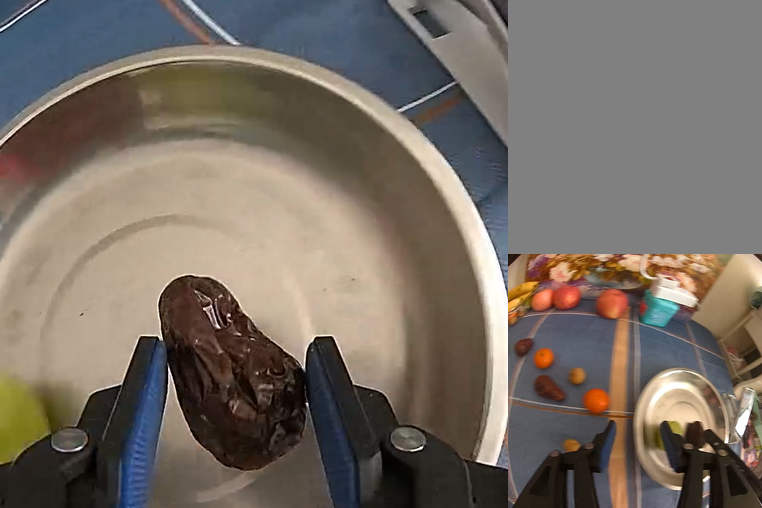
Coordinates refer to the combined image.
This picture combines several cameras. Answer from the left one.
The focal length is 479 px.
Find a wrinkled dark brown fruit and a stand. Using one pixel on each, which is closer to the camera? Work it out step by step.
Wrinkled dark brown fruit: pixel (234, 387), depth ≈ 11.1 cm
Stand: pixel (477, 70), depth ≈ 18.3 cm
Comparison: 11.1 < 18.3
Closer to the camera: wrinkled dark brown fruit
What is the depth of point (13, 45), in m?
0.264
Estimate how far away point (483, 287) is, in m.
0.126
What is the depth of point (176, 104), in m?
0.194
